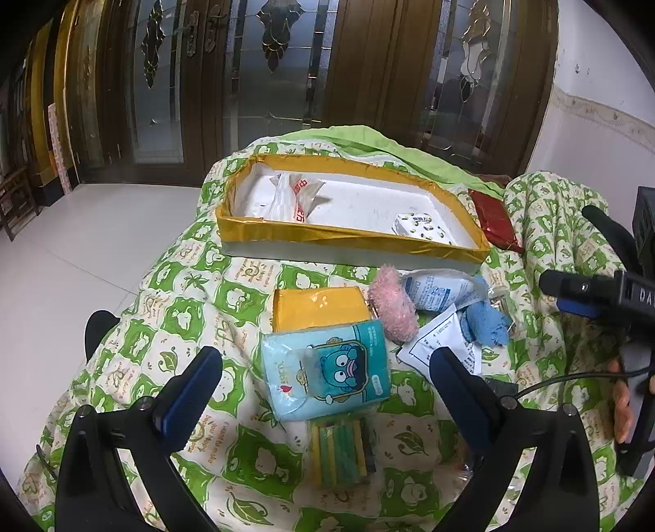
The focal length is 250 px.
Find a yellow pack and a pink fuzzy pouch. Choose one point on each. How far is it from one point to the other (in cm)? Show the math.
Yellow pack: at (319, 305), depth ≈ 18.7 cm
Pink fuzzy pouch: at (393, 305), depth ≈ 17.5 cm
Difference in the image plane ≈ 5.3 cm
Depth difference = 18.7 - 17.5 = 1.2 cm
Distance = √(difference in the image plane² + depth difference²) = √(5.3² + 1.2²) = 5.4 cm
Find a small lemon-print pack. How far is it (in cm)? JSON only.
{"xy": [420, 227], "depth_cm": 27.9}
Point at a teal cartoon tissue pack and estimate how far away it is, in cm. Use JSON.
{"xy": [328, 373], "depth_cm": 14.3}
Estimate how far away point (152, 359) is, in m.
0.158
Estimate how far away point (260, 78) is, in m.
0.866
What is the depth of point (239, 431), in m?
0.127
